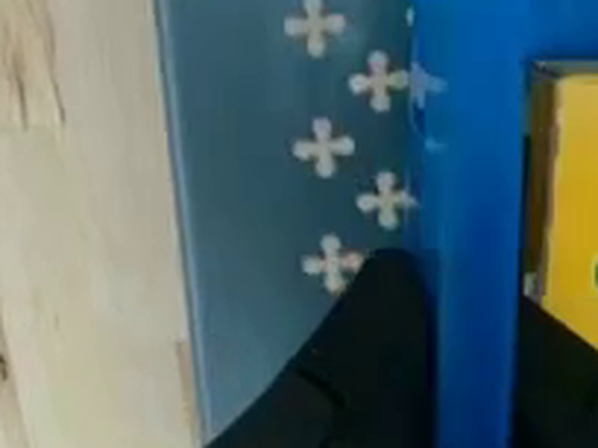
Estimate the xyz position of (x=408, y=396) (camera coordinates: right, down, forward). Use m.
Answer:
(0.008, 0.013, 0.071)

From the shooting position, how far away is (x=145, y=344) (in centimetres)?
29.3

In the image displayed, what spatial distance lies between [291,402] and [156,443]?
243 millimetres

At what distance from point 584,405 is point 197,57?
6.9 cm

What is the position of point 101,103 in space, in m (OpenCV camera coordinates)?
(-0.056, -0.034, 0.270)

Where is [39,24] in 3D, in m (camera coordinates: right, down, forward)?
(-0.072, -0.055, 0.263)

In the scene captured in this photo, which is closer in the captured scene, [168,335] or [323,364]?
[323,364]

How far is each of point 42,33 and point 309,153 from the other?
16.3cm

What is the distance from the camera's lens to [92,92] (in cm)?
26.9

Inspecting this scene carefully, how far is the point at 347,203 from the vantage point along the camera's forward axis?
12.7 cm

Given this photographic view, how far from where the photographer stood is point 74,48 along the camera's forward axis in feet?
0.87

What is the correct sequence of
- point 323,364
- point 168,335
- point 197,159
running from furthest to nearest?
point 168,335, point 197,159, point 323,364

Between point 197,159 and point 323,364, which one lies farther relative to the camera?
point 197,159

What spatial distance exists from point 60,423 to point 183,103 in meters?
0.20

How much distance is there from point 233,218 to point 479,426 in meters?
0.06

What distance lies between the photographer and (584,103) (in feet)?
0.36

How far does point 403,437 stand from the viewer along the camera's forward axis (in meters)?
0.07

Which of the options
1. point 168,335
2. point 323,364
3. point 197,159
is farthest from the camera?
point 168,335

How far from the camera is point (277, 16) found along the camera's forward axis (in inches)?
4.68

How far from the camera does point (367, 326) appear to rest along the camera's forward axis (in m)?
0.08

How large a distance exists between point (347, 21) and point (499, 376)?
6.3cm

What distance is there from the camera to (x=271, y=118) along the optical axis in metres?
0.12
